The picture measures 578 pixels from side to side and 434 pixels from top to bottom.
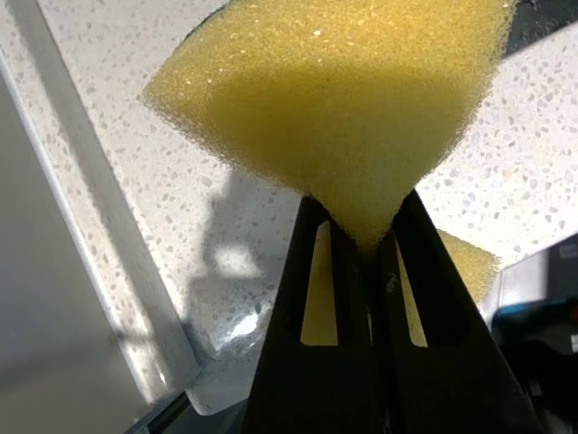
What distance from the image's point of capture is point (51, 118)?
0.273 metres

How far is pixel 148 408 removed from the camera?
25.7 centimetres

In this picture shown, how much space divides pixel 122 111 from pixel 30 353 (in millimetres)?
153

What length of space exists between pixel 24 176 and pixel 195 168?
87 mm

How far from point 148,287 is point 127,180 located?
6.4 cm

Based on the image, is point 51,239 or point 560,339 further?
point 560,339

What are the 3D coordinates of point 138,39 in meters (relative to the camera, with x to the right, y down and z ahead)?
(-0.082, -0.098, 0.314)

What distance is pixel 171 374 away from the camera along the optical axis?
0.262 metres

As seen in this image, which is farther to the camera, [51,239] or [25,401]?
[51,239]

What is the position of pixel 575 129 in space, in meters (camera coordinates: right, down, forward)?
(0.149, -0.045, 0.286)

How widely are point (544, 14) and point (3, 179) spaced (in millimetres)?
469

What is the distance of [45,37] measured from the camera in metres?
0.308

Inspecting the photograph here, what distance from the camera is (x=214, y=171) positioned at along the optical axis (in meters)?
0.306

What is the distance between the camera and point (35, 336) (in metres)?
0.209

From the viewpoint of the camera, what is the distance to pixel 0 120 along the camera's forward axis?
254 millimetres

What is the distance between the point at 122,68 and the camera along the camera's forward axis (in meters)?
0.314

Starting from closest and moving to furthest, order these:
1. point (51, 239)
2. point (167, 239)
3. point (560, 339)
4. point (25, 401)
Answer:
point (25, 401), point (51, 239), point (167, 239), point (560, 339)

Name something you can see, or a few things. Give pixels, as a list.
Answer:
- speckled white stone counter (164, 45)
